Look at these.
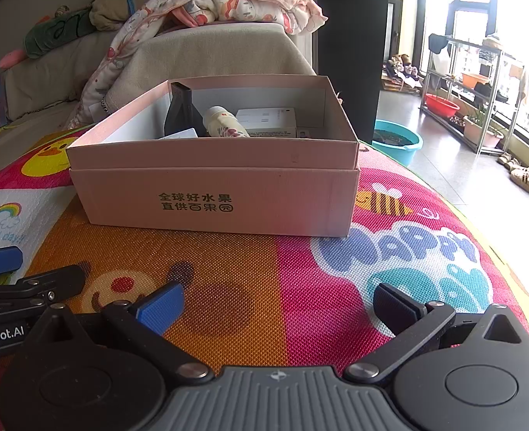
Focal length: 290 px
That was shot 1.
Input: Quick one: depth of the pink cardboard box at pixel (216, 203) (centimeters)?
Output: 18
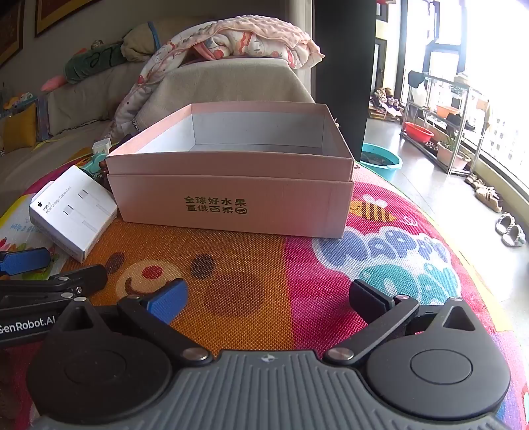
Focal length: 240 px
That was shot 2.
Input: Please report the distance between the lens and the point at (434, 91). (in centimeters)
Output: 184
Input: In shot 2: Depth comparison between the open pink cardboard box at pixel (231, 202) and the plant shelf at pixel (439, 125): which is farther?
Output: plant shelf
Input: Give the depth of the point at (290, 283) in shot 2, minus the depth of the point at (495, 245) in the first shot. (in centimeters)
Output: -77
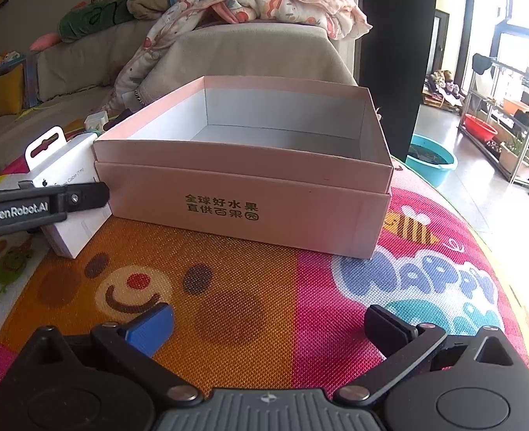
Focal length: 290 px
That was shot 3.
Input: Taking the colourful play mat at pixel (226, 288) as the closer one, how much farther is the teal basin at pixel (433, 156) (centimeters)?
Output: 116
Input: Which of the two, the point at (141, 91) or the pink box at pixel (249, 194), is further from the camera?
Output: point at (141, 91)
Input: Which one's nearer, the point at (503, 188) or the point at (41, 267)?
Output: point at (41, 267)
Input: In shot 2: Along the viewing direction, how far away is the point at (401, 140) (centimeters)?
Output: 214
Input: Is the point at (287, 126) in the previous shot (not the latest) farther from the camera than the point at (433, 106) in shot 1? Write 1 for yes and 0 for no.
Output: 0
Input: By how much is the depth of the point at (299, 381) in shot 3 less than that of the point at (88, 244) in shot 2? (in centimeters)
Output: 4
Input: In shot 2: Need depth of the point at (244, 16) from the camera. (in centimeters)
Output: 39
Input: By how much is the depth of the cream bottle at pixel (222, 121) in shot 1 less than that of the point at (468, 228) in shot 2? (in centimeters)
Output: 84
